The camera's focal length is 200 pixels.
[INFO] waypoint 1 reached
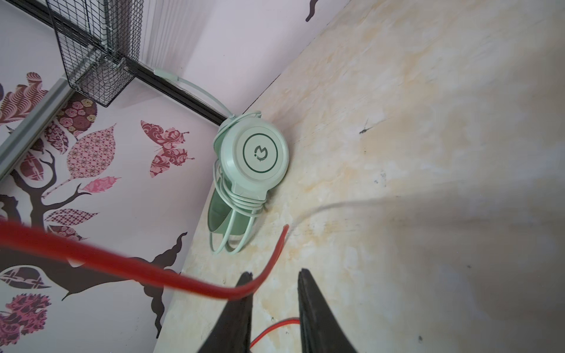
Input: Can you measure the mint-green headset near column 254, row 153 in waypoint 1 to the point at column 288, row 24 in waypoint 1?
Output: 35.7 centimetres
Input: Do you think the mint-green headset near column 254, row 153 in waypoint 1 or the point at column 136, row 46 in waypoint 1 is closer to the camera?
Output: the mint-green headset near column 254, row 153 in waypoint 1
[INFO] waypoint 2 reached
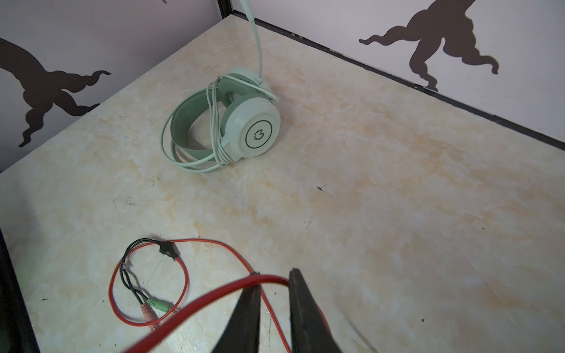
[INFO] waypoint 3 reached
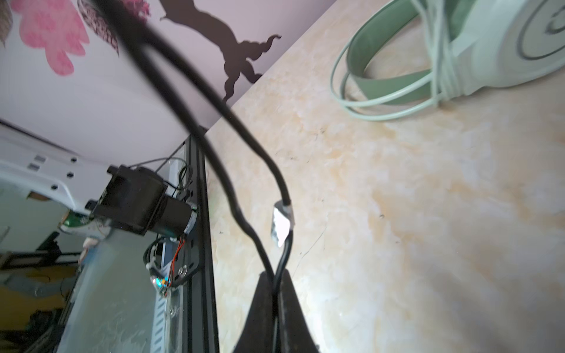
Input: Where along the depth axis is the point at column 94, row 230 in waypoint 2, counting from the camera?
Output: 33.6 centimetres
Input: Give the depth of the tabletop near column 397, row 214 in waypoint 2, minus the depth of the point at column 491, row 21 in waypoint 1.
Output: 15.1 centimetres
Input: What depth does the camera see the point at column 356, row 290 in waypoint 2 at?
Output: 26.0 centimetres
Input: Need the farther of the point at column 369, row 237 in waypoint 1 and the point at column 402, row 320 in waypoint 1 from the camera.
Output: the point at column 369, row 237 in waypoint 1
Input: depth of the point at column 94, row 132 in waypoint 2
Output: 44.3 centimetres
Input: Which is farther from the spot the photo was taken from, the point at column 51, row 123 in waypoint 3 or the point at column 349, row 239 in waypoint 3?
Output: the point at column 51, row 123 in waypoint 3
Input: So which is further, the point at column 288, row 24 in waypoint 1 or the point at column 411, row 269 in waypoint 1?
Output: the point at column 288, row 24 in waypoint 1
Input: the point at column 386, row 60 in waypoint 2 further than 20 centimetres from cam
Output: yes
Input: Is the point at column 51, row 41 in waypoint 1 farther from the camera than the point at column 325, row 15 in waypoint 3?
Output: yes
